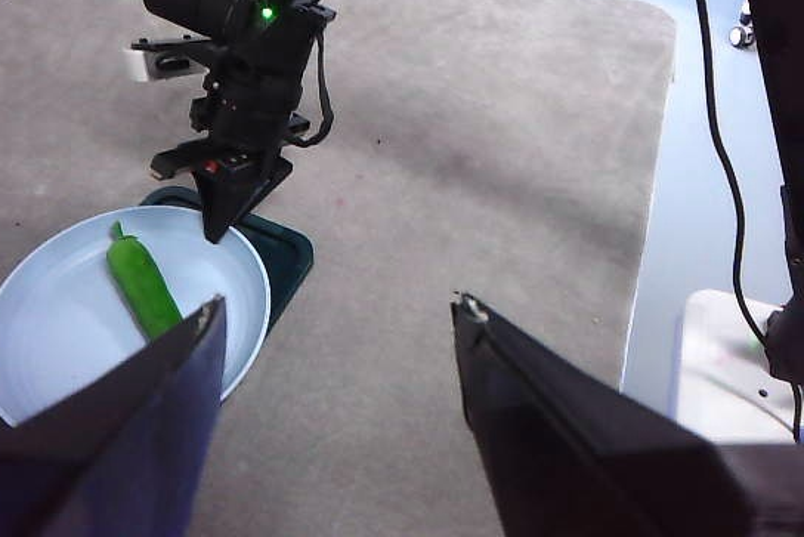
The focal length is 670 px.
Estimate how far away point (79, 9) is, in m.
0.819
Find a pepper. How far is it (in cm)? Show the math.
Pixel: (147, 289)
Endpoints: (119, 289), (158, 269)
Size in the image = √((158 − 119)² + (289 − 269)²) = 44 px
Real size ≈ 3.1 cm
Depth = focal length × real size ÷ size in the image = 670 × 3.1 ÷ 44 = 47.2 cm
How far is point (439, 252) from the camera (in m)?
0.556
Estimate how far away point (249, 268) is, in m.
0.511
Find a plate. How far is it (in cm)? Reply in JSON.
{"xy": [43, 339], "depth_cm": 47.4}
